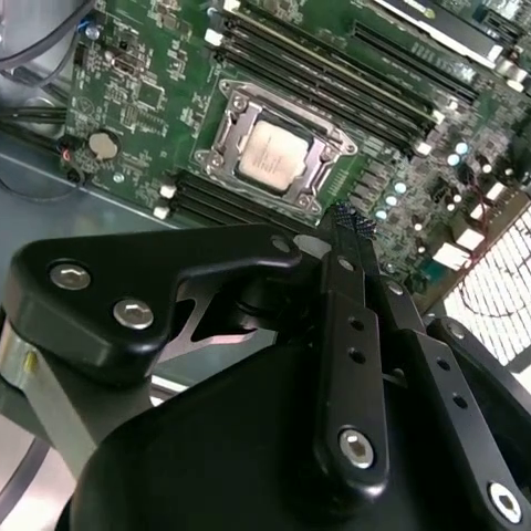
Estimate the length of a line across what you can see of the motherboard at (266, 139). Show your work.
Real size ≈ 31.1 cm
Edges: (73, 139), (512, 139)
Size in the image = 512 − 73 = 439 px
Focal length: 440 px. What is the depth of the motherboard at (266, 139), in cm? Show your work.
Distance = focal length × real size ÷ size in the image = 440 × 31.1 ÷ 439 = 31.2 cm
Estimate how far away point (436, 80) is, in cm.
27.3
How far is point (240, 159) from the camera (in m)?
0.312
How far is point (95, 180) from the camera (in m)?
0.338
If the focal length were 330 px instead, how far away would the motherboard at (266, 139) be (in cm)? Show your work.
Distance = focal length × real size ÷ size in the image = 330 × 31.1 ÷ 439 = 23.4 cm
